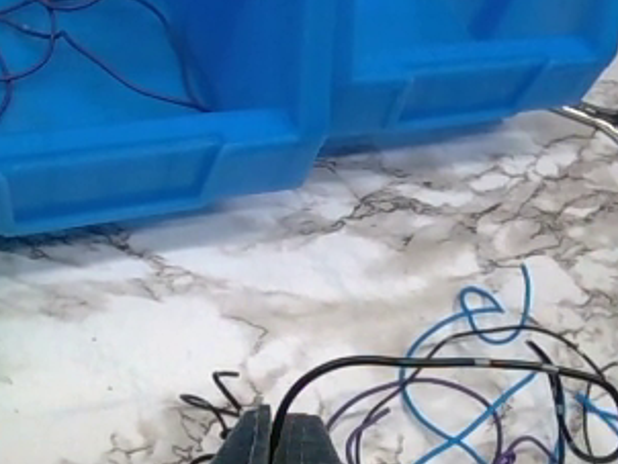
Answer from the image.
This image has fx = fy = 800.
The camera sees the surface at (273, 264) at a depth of 320 millimetres.
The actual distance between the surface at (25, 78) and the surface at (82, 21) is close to 42 millimetres.
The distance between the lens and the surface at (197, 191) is 288 millimetres.
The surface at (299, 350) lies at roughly 300 millimetres from the camera.
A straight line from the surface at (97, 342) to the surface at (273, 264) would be 77 millimetres long.
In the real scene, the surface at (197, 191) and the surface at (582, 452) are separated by 183 millimetres, point to point.
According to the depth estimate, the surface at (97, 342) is 277 millimetres from the camera.
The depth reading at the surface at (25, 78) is 330 millimetres.
